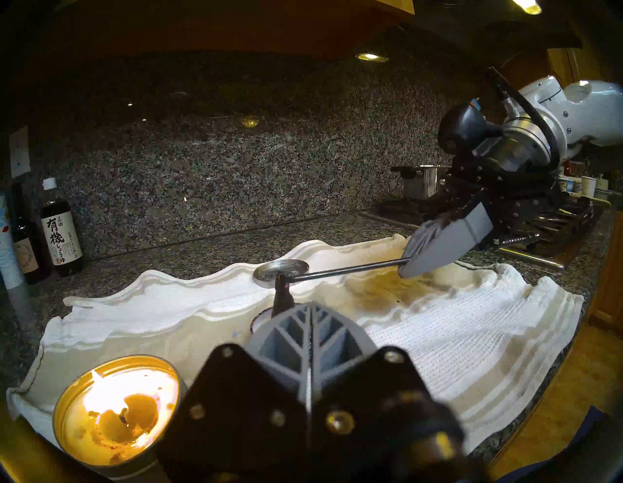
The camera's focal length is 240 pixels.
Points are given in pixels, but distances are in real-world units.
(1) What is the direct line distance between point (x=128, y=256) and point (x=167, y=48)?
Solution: 19.1 inches
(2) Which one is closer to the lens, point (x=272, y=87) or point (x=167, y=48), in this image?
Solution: point (x=167, y=48)
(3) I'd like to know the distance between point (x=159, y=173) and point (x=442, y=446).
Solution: 25.2 inches
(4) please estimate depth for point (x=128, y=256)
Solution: 19.9 inches
